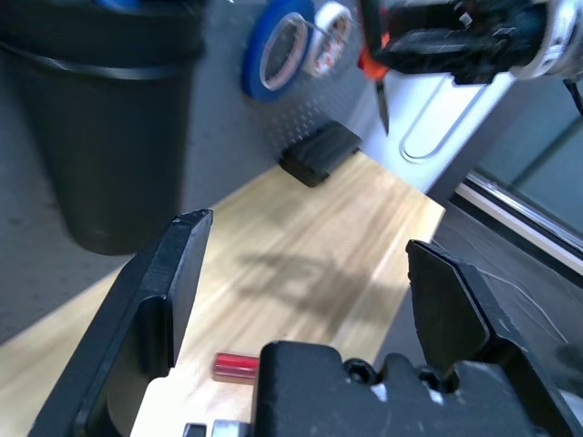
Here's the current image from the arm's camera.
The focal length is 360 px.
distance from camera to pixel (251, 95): 37 centimetres
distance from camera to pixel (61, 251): 27 centimetres
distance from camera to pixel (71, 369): 6 centimetres
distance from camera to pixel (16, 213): 22 centimetres
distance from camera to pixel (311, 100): 56 centimetres
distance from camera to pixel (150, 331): 8 centimetres
